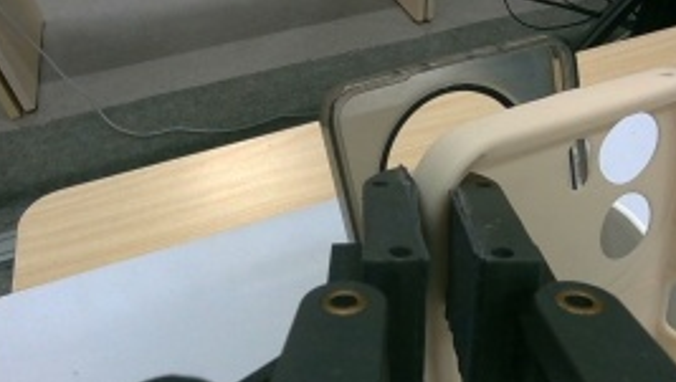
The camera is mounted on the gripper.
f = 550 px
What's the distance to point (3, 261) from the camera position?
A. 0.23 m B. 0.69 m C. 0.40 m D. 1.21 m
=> D
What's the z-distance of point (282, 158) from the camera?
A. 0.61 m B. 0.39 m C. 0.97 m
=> B
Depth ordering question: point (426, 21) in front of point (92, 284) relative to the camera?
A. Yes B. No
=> B
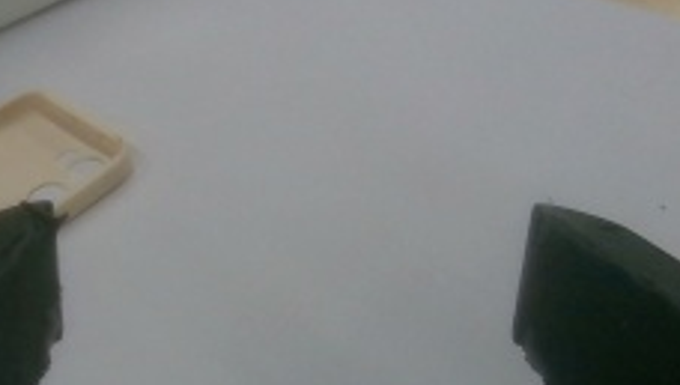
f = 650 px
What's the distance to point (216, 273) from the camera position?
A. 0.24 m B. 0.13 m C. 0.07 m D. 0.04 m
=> A
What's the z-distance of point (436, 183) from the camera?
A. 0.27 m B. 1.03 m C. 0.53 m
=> A
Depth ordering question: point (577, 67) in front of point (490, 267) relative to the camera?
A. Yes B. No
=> B
